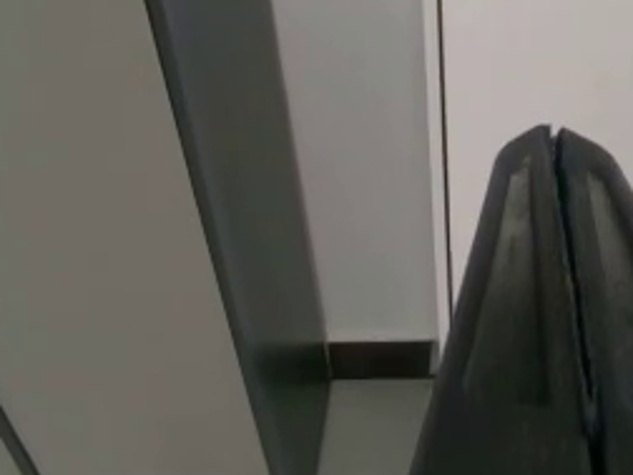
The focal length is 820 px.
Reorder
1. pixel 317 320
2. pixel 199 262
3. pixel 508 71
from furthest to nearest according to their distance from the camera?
pixel 317 320 → pixel 199 262 → pixel 508 71

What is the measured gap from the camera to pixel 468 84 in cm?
53.5

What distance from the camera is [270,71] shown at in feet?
2.595

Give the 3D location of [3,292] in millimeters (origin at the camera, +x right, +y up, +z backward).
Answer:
(-238, -41, -722)

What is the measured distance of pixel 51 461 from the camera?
87.4cm

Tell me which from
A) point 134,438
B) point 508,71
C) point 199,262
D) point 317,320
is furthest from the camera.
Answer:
point 317,320

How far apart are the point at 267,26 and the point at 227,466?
0.417m

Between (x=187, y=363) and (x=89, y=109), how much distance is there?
25.4 cm

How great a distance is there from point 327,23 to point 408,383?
0.499 meters

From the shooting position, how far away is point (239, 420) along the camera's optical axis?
2.623 feet

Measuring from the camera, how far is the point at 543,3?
49.1 centimetres

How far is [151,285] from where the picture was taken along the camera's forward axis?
69.3 cm

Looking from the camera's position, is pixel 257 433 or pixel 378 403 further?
pixel 378 403

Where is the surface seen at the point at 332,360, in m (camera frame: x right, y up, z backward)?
(0.023, -0.156, -1.108)

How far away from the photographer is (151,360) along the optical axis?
0.757 m

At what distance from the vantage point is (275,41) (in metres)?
0.813

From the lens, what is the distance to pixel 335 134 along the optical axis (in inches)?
35.14

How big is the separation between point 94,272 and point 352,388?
0.494 meters

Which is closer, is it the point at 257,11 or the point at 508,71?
the point at 508,71

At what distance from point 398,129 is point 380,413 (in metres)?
0.388

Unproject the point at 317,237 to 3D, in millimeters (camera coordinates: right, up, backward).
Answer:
(3, 1, -988)

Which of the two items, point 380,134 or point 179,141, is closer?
point 179,141

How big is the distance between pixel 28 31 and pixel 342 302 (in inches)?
22.72
